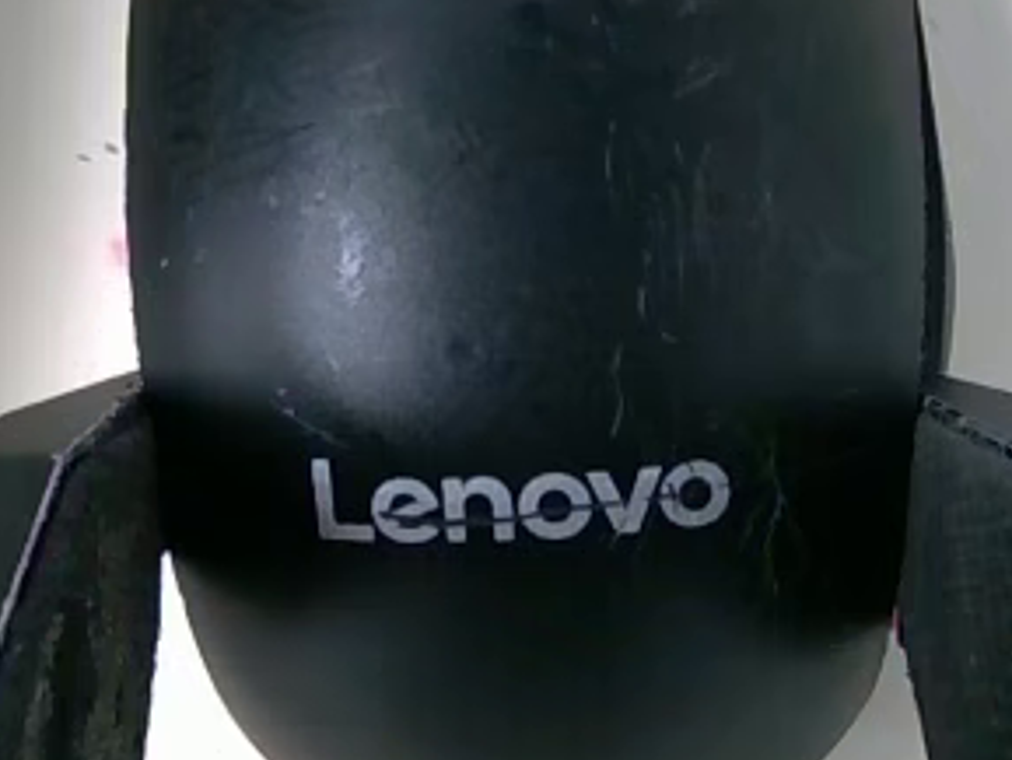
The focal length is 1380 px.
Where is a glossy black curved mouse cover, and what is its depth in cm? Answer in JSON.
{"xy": [534, 211], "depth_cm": 8.5}
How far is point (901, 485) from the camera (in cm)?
9.0
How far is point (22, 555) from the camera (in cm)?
6.8
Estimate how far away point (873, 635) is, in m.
0.093
